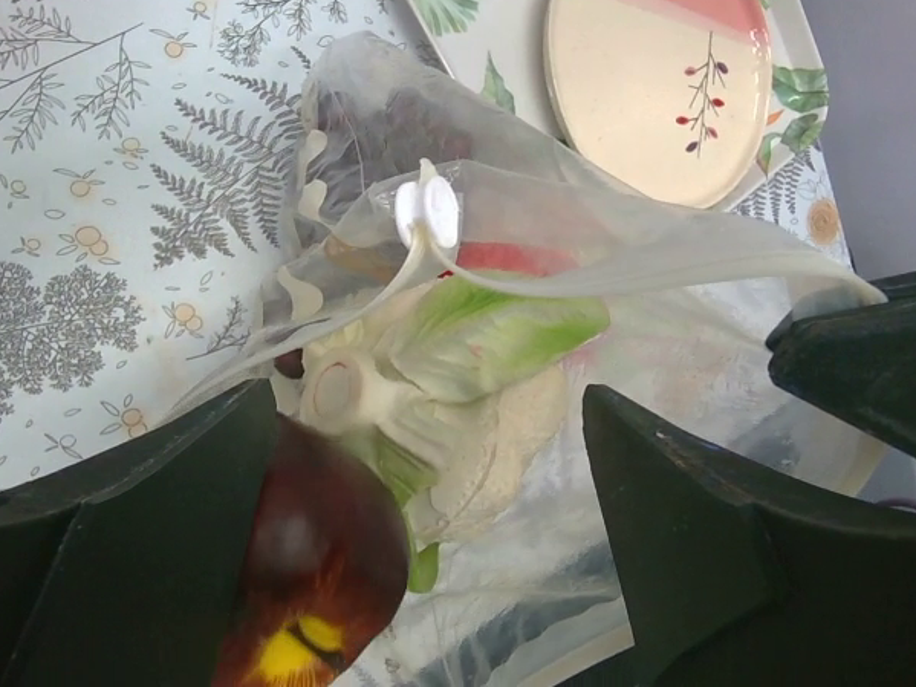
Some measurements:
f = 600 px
distance from camera to the pale green-white leafy vegetable seen at (468, 341) = 7.8 inches
left or right the pale green-white leafy vegetable seen at (468, 341) = Right
